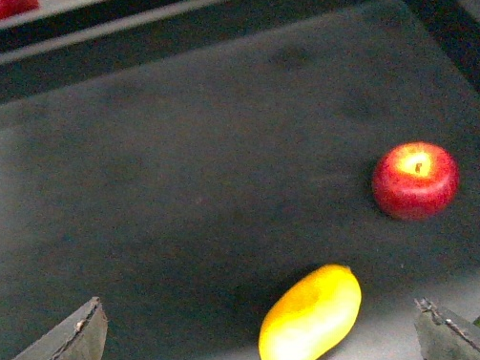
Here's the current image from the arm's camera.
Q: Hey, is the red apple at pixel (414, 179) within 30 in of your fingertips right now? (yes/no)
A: Yes
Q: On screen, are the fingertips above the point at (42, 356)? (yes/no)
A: Yes
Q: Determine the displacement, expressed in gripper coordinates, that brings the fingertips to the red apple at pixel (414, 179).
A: Right: 7.3 in; down: 3.2 in; forward: 10.8 in
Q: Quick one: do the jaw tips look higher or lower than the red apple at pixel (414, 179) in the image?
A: Lower
